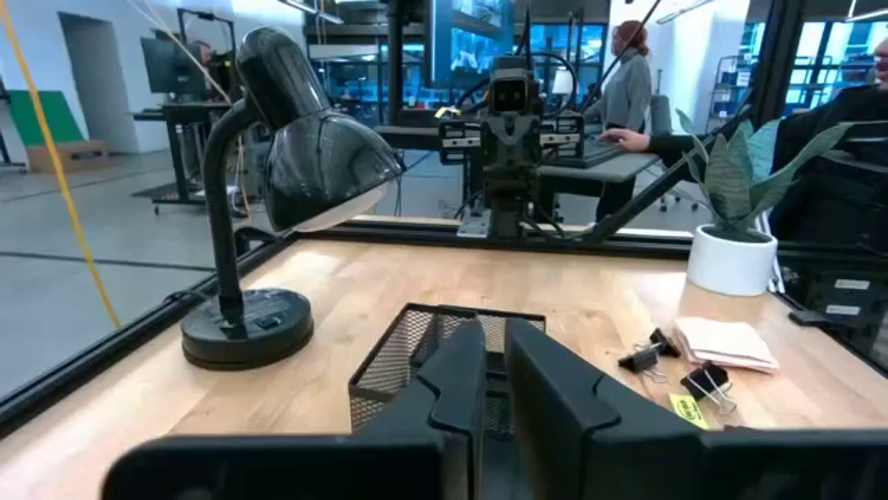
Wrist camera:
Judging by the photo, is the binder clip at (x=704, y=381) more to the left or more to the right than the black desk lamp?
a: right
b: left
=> a
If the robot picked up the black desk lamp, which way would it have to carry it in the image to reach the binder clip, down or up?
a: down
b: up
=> a
